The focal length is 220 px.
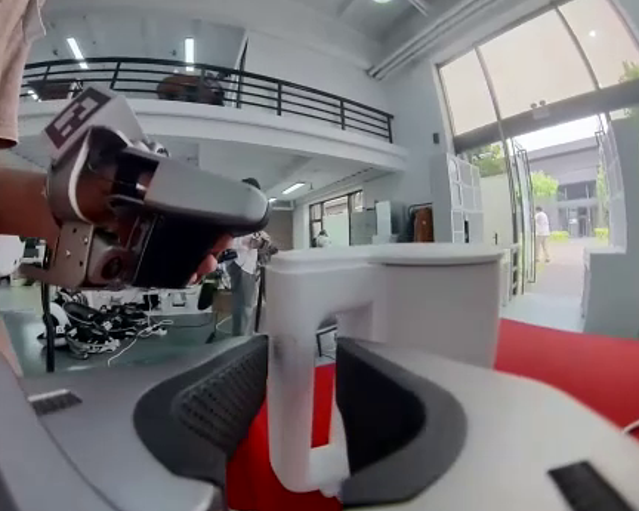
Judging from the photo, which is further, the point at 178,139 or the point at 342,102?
the point at 342,102

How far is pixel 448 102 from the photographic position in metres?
3.065

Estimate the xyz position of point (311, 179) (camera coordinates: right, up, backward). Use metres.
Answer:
(-0.177, 1.690, -4.786)

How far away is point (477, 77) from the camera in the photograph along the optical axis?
2.536 m

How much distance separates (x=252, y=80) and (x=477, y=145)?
144.71 inches

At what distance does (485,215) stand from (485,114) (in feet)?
5.274

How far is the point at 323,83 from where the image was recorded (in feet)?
10.238

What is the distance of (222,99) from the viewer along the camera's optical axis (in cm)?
252.2

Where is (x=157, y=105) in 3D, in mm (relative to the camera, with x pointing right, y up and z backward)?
(-1888, 1681, -1851)

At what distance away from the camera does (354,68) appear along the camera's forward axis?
3.375 meters

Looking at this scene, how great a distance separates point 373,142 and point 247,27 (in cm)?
294.1

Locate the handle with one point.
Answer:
(290, 394)

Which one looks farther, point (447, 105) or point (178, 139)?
point (447, 105)

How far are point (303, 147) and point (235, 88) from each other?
145.2cm

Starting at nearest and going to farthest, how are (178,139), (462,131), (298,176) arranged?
1. (178,139)
2. (462,131)
3. (298,176)

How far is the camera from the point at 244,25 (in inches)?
93.62

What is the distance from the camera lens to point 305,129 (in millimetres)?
2810

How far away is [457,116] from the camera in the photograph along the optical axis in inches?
118.91
